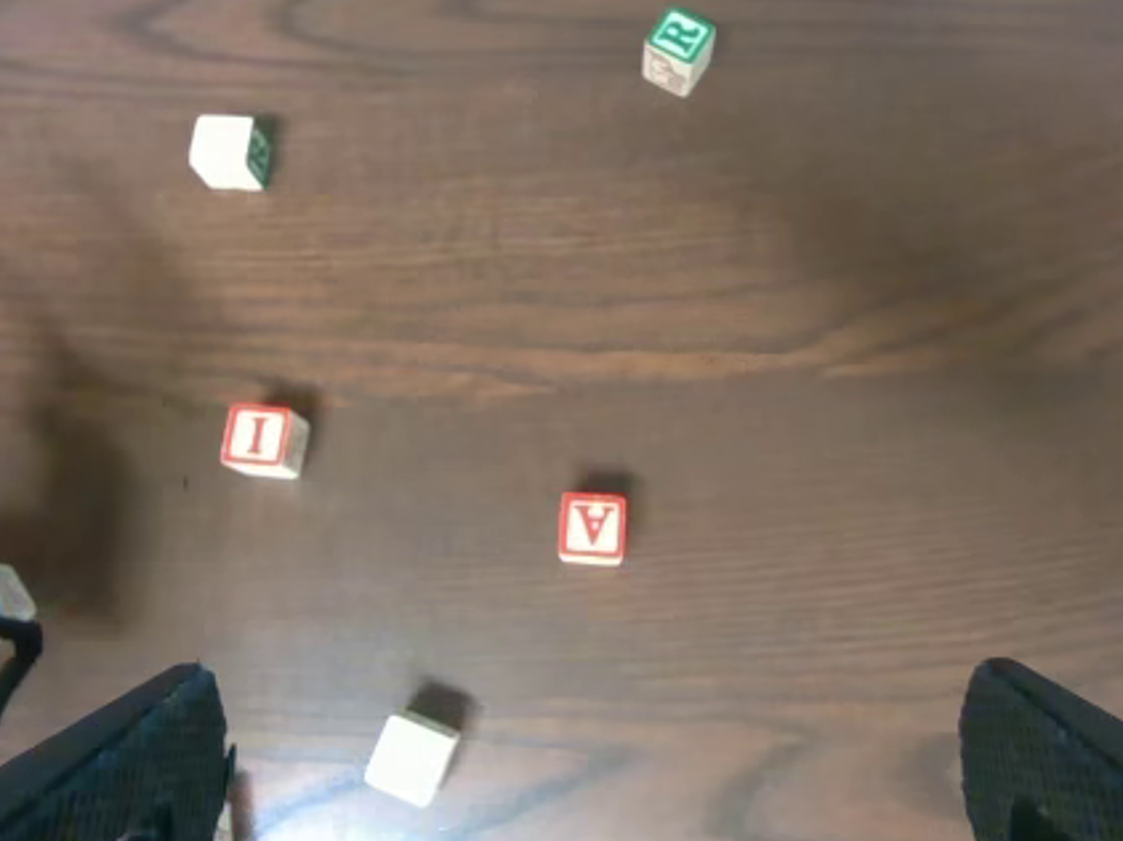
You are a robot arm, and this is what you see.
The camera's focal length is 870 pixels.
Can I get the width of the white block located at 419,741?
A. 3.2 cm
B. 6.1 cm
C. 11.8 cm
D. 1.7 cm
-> A.
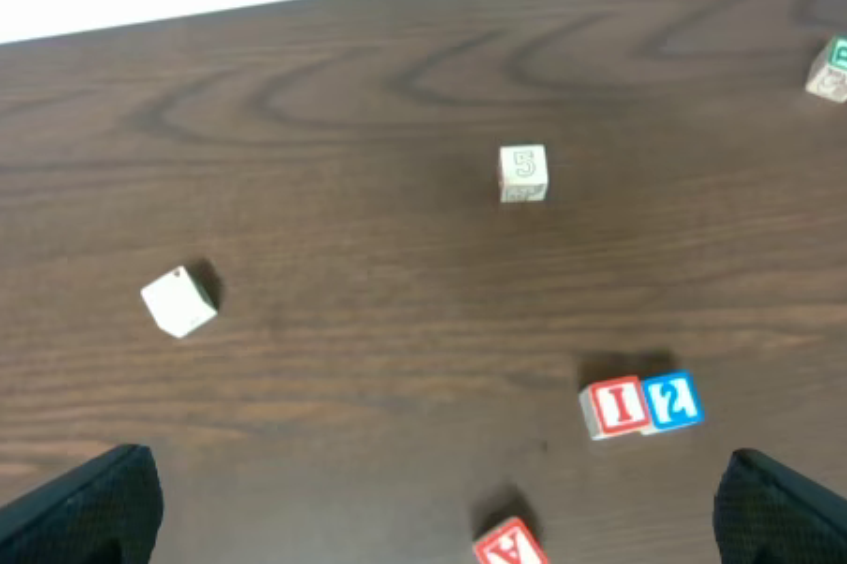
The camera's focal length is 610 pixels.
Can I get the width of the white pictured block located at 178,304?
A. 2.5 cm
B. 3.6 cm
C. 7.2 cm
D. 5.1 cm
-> B.
